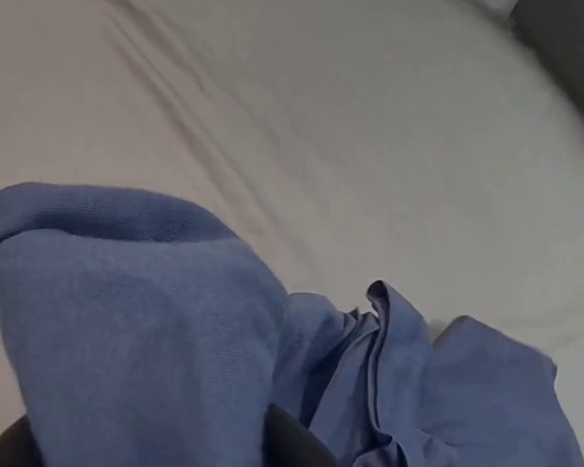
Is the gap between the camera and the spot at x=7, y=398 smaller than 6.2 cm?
No.
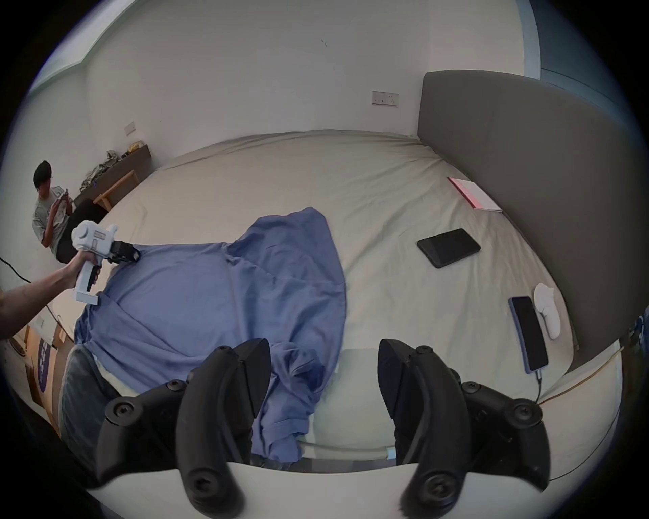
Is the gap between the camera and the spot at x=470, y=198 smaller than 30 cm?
No.
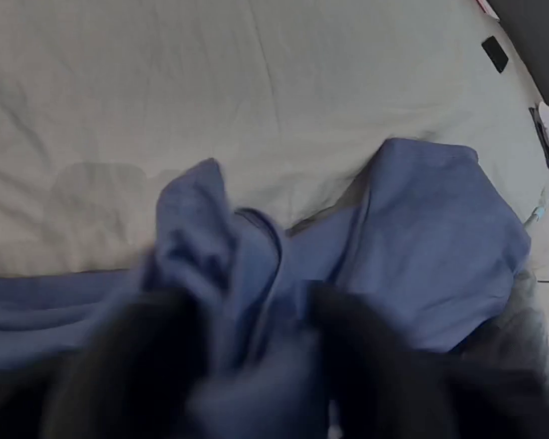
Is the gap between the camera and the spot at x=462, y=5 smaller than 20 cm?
No.
